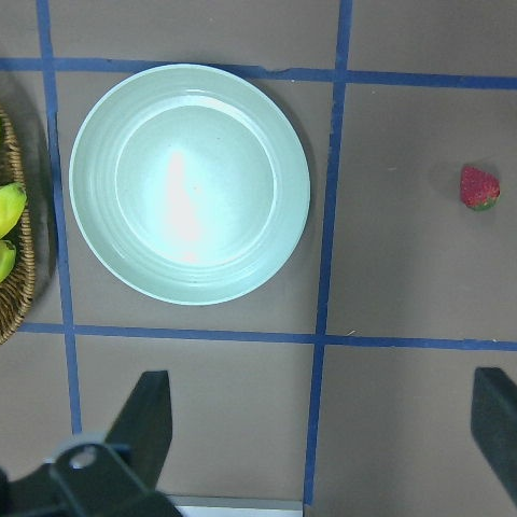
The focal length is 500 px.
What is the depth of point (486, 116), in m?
0.421
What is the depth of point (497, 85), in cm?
41.3
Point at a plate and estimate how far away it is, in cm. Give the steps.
Position in the image: (191, 172)
Endpoints: (69, 184), (309, 184)
Apparent span = 309 - 69 = 240 px
Physical span ≈ 19.7 cm
Depth = focal length · physical span / apparent span = 500 · 19.7 / 240 = 41.0 cm
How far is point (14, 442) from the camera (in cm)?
51.3
